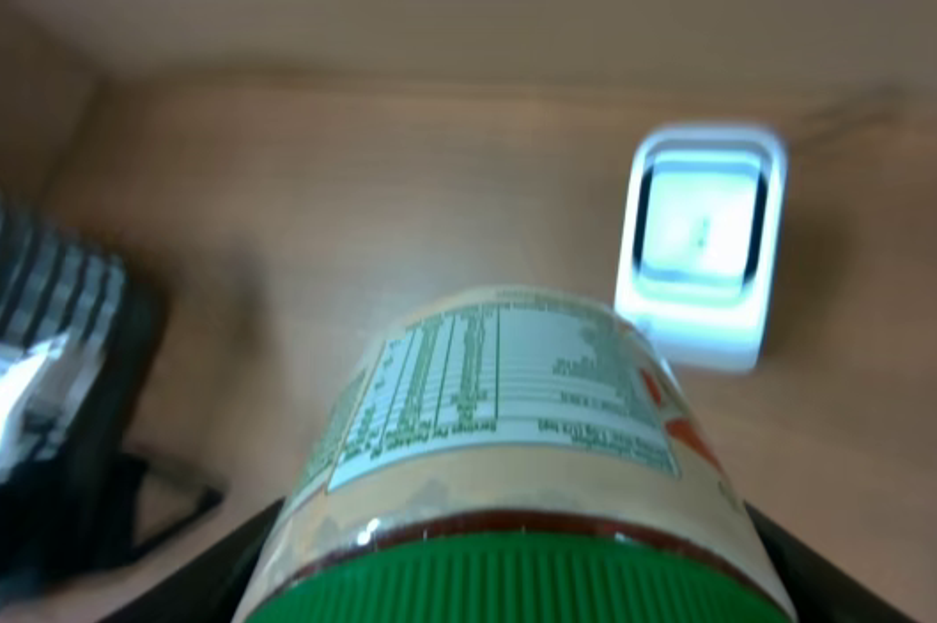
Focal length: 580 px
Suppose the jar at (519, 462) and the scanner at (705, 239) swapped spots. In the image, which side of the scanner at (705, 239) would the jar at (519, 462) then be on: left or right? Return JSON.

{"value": "right"}

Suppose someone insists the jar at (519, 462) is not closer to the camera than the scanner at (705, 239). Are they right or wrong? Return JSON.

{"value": "wrong"}

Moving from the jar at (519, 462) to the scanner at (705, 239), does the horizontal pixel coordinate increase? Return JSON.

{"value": "yes"}

